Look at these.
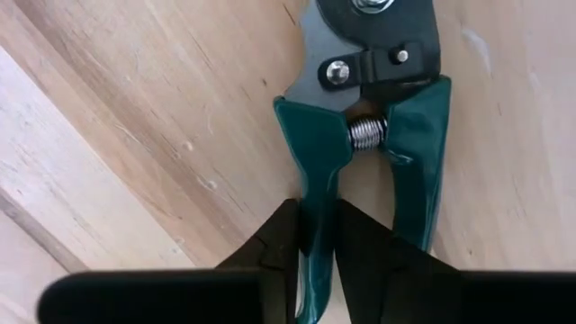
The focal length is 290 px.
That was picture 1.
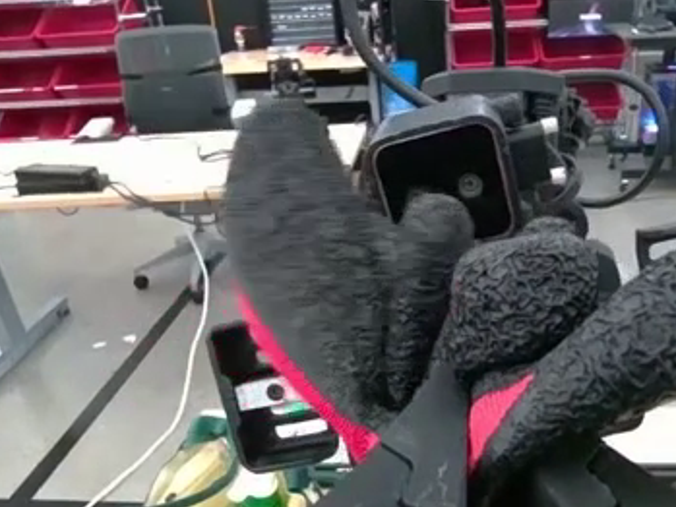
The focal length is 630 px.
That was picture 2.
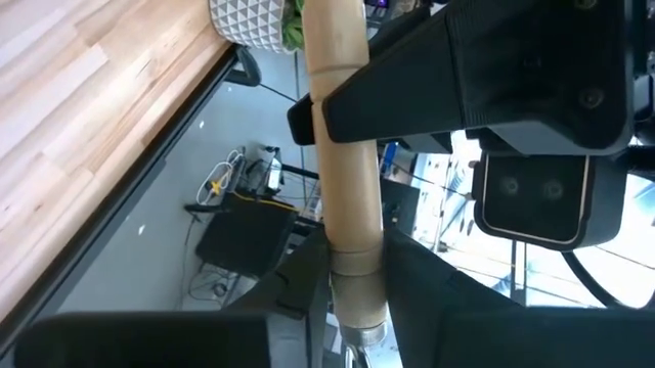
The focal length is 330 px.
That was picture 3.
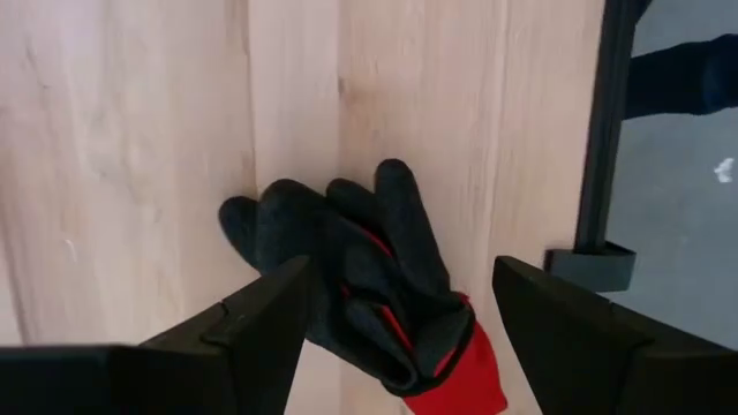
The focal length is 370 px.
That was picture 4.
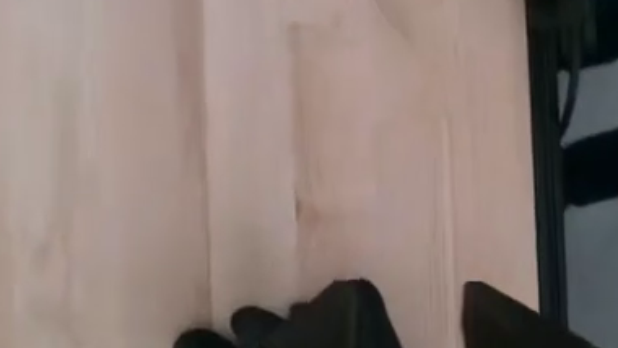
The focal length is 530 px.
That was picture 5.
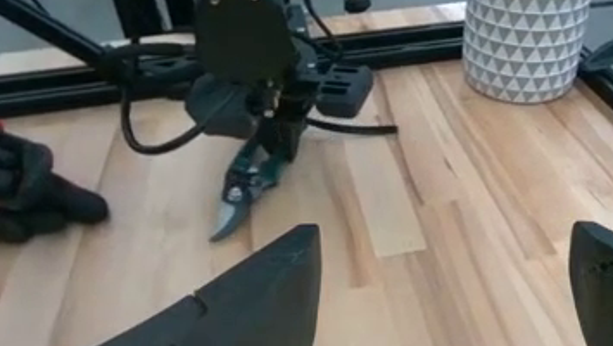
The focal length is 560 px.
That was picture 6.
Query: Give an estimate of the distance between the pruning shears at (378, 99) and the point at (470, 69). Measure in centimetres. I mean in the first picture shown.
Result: 3.2
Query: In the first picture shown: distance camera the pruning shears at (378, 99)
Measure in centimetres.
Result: 8.4
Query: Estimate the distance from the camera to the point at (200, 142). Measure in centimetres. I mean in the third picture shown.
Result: 213.0
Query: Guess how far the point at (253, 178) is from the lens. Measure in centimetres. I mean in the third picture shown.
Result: 296.8
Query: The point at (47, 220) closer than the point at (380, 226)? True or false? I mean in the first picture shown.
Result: false
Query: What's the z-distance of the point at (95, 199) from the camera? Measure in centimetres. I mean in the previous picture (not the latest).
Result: 27.7
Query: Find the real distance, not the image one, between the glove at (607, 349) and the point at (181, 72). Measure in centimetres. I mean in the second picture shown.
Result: 319.1
